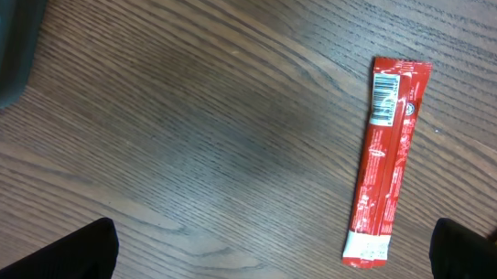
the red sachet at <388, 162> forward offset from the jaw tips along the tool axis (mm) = 102
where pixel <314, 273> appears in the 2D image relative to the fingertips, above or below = below
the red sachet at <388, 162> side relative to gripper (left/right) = right
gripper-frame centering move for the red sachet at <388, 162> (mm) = right 82, down 37
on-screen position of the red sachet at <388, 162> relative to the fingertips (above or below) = above
